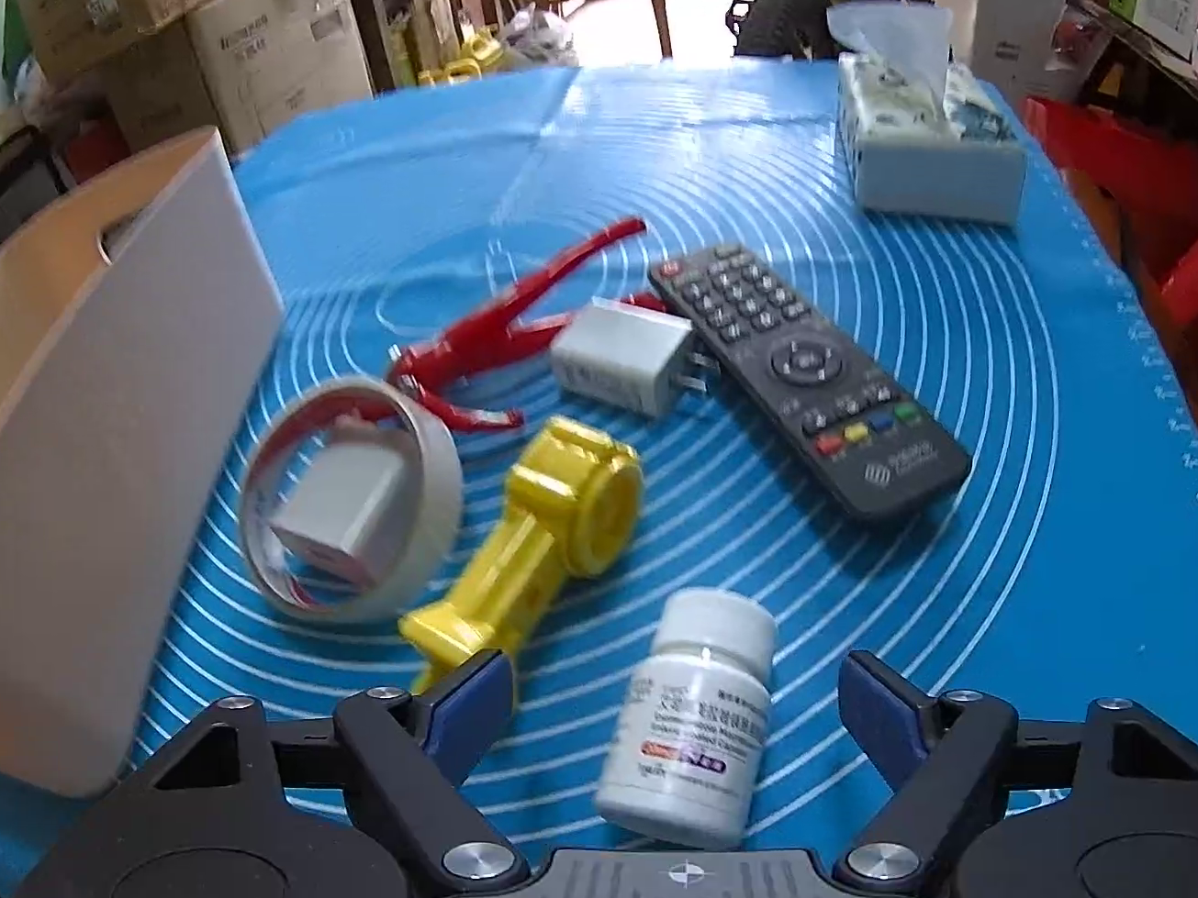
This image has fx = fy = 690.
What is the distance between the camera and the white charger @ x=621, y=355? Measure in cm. Maybe 24.5 centimetres.
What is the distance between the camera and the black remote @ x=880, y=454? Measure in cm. Maybe 21.0 centimetres.
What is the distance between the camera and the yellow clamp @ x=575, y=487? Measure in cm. Maybe 18.7 centimetres.
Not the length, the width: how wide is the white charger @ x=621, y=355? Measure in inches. Around 2.0 inches, I'd say.
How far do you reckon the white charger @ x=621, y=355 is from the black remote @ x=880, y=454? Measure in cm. roughly 10.0 centimetres
